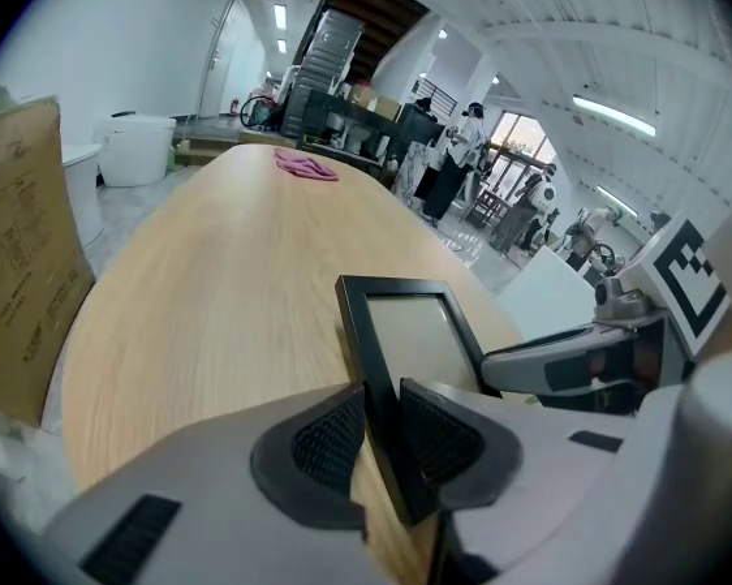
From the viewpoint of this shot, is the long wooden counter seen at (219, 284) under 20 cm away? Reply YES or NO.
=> YES
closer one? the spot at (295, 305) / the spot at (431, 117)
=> spot at (295, 305)
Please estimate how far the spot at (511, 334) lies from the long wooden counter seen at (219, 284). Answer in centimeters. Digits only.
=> 34.4
